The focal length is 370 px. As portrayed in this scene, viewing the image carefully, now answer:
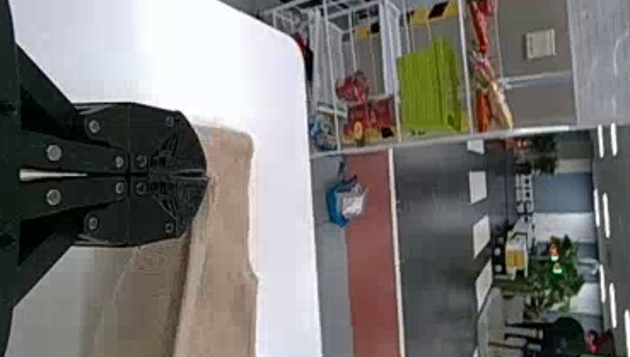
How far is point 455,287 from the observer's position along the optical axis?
4.918m

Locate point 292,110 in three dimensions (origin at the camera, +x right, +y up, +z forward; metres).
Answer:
(-0.035, 0.108, 0.587)

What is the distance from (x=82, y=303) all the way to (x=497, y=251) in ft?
30.203

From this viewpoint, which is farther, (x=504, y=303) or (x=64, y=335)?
(x=504, y=303)

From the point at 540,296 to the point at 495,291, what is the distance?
3.397ft

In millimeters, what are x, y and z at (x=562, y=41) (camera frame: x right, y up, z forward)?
(1204, 665, 1727)

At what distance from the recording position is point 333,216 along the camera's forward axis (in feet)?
7.243

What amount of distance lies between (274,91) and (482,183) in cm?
774.0

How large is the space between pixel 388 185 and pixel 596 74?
1920 mm

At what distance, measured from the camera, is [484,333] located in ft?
20.496

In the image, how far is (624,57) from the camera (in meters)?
1.245

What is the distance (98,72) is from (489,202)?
867.1 centimetres

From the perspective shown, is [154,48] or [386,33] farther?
[386,33]

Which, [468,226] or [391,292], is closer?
[391,292]

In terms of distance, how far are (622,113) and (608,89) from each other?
9.8 cm

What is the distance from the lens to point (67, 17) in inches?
12.57

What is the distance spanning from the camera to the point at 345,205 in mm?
2200

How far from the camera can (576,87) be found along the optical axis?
1333mm

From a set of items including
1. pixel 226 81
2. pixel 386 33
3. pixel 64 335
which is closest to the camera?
pixel 64 335

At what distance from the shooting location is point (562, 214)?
33.536 feet

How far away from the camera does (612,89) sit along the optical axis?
4.175 ft

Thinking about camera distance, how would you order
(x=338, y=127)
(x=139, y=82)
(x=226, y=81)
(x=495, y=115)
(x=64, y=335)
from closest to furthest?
(x=64, y=335)
(x=139, y=82)
(x=226, y=81)
(x=495, y=115)
(x=338, y=127)

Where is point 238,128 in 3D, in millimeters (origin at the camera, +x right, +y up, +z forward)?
(-99, 64, 483)
